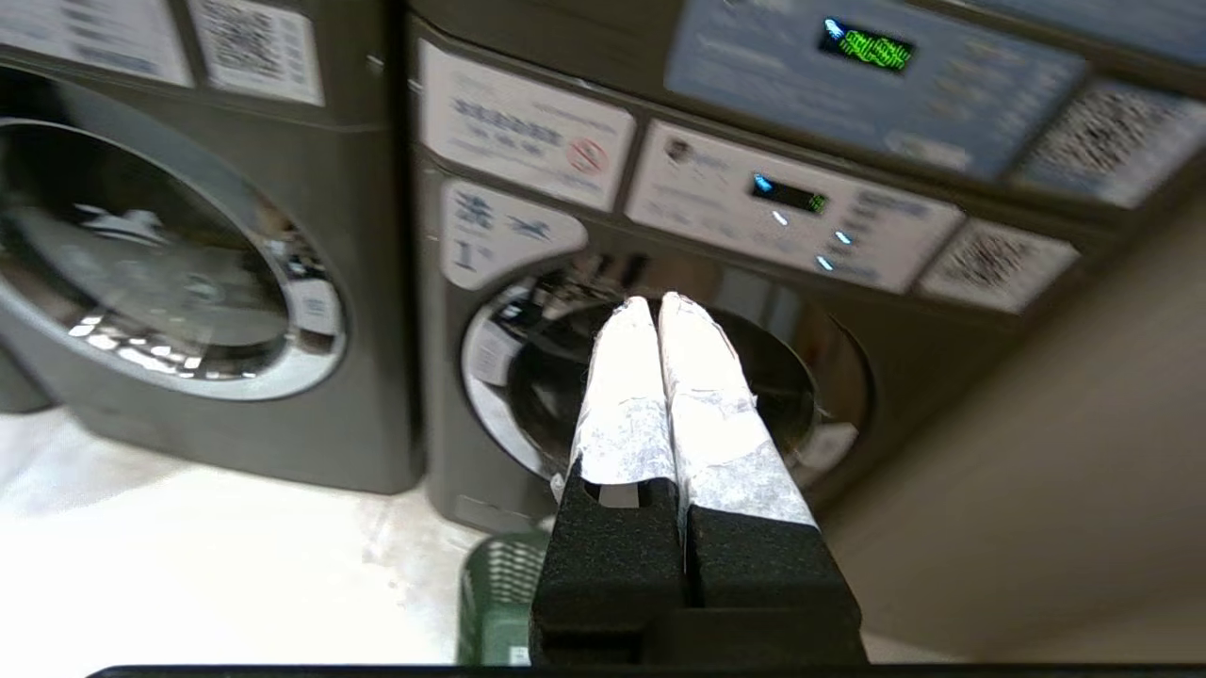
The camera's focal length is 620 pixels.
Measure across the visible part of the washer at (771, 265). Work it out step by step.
True size ≈ 70.2 cm
Endpoints: (421, 265), (1107, 265)
Size in the image = 1107 - 421 = 686 px
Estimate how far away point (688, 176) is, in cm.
54.5
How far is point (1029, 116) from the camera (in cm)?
46.5
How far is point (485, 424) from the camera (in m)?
0.919
